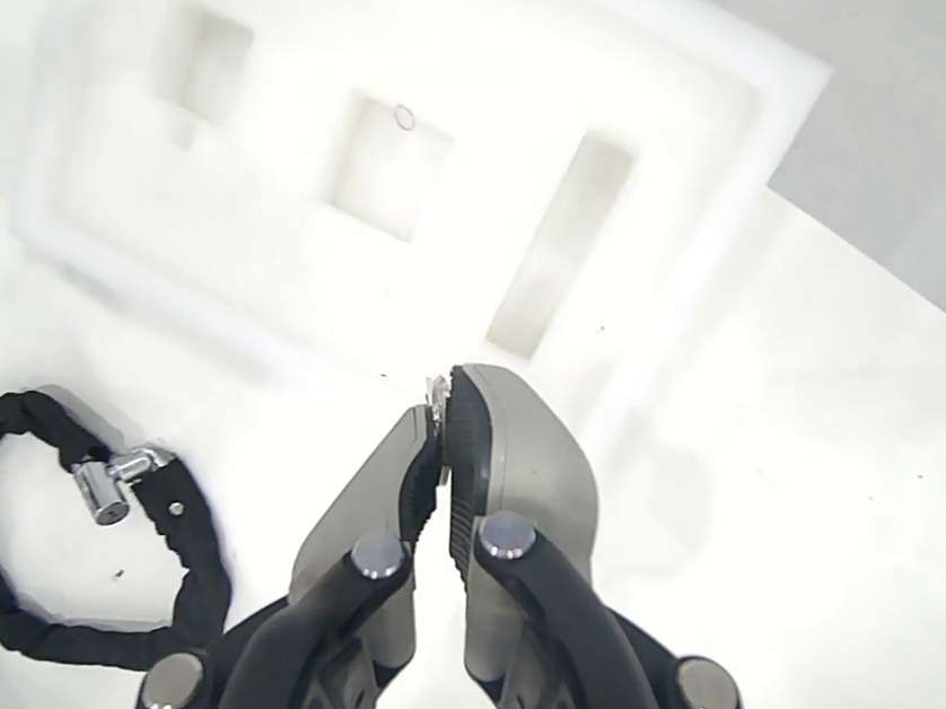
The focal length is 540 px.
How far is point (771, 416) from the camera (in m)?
0.26
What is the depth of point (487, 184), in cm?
22.7
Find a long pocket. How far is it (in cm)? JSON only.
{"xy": [563, 248], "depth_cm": 22.9}
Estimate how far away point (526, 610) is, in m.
0.07
